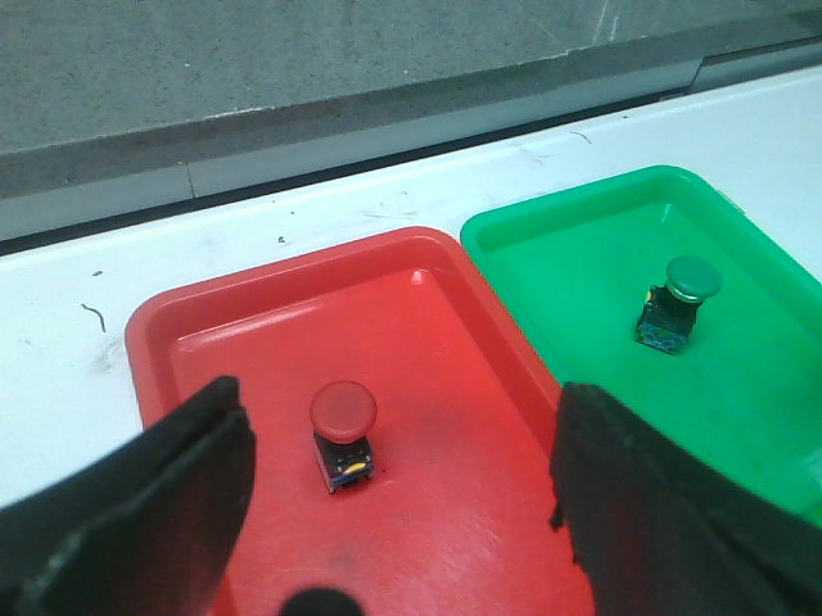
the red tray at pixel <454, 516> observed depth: 39.6 centimeters
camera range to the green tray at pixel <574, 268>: 55.1 centimeters
